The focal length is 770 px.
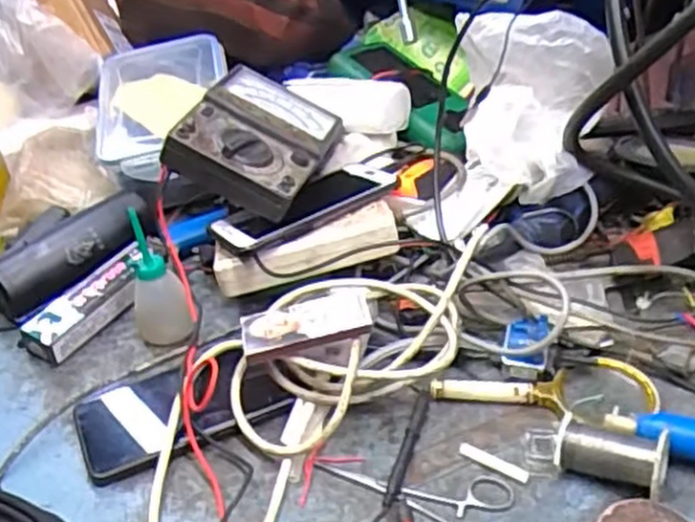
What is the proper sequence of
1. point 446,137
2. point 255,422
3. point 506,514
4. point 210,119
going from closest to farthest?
point 506,514 → point 255,422 → point 210,119 → point 446,137

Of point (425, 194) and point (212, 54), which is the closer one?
point (425, 194)

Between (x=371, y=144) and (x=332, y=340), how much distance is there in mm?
293

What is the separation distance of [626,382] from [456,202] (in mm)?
218

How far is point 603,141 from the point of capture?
0.739 meters

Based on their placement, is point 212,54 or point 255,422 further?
point 212,54

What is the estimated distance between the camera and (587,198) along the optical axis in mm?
657

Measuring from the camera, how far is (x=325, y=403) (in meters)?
0.545

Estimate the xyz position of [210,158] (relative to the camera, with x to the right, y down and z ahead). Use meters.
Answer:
(-0.106, -0.080, 0.598)

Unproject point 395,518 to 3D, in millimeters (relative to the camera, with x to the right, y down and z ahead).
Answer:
(29, 158, 472)

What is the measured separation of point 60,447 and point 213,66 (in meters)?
0.461

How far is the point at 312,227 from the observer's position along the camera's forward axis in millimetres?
620

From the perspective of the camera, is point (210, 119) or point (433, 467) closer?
point (433, 467)

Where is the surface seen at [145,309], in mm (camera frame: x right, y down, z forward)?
(-166, 40, 631)

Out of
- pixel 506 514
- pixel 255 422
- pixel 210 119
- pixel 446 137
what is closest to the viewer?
pixel 506 514

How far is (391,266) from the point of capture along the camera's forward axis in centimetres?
66.3

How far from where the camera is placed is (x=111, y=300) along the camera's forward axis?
62.7cm

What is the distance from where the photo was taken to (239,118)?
654 millimetres

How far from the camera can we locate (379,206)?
2.107 ft

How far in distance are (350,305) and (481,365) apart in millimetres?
119

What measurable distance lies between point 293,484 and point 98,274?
26.7 cm

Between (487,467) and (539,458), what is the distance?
1.37 inches

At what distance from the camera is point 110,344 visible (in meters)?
0.626
